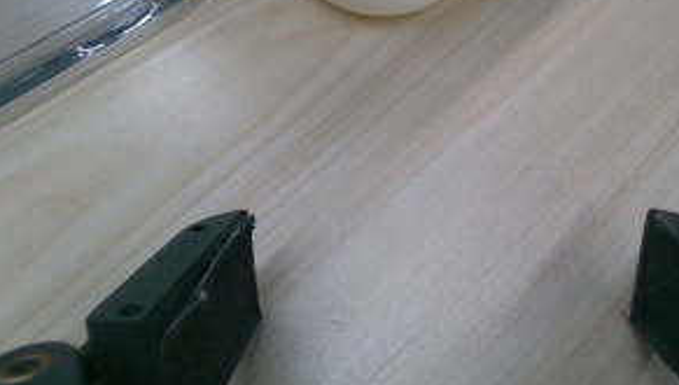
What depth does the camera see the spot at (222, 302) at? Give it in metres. 0.079
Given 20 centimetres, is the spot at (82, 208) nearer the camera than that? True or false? true
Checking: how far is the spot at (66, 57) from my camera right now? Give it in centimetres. 14.6
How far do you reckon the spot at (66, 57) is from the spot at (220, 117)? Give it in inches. 1.9
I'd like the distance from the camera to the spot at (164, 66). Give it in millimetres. 144
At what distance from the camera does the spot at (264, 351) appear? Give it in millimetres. 102
